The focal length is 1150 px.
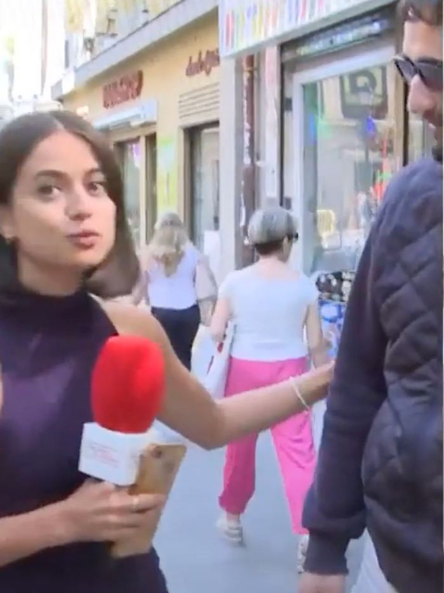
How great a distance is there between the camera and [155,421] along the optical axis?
76.2 inches

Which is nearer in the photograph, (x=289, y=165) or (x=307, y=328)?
(x=307, y=328)

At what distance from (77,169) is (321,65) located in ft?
29.7

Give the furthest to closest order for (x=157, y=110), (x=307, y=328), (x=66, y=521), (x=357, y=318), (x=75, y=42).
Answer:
(x=75, y=42) > (x=157, y=110) > (x=307, y=328) > (x=357, y=318) > (x=66, y=521)

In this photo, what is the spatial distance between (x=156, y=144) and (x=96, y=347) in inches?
616

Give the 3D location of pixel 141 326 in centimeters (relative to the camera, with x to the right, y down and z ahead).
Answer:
(-15, 6, 219)

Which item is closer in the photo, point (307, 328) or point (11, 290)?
point (11, 290)

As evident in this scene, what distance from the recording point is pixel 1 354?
6.51ft

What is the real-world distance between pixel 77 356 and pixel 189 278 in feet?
24.1

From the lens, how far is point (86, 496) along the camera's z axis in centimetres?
180

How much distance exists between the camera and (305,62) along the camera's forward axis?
11.1 meters

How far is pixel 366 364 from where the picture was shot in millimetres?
2178

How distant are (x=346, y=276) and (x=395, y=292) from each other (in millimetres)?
7974

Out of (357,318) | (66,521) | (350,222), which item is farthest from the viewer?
(350,222)

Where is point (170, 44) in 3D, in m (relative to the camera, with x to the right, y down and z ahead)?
(-0.72, -3.53, 16.12)

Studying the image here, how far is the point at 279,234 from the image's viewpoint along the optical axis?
618 cm

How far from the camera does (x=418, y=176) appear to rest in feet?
6.76

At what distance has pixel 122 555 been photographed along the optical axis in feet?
6.21

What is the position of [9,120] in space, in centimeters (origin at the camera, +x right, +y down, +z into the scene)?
(-38, -32, 208)

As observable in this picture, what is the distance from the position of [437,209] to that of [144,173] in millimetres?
16424

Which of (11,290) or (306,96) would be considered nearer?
(11,290)

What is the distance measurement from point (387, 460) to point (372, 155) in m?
8.14

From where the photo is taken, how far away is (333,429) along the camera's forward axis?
7.22 ft
